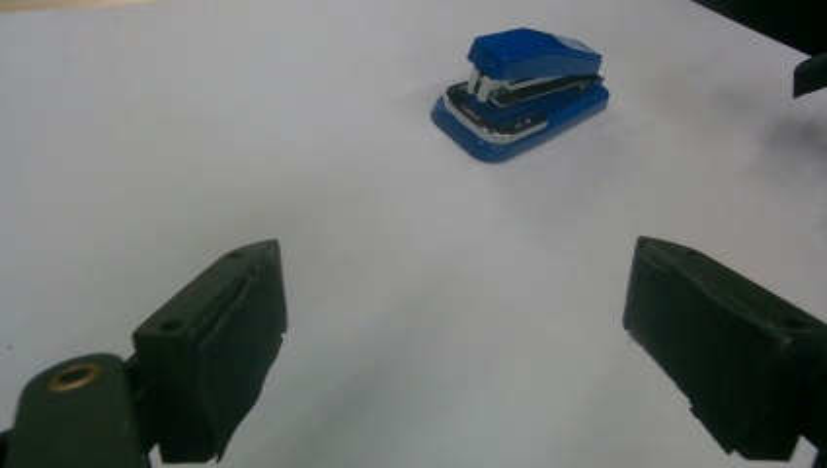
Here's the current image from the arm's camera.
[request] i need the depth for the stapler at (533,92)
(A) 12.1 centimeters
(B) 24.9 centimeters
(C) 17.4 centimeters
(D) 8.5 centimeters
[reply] (B) 24.9 centimeters
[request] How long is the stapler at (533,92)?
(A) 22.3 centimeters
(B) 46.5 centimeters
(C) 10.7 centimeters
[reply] (C) 10.7 centimeters
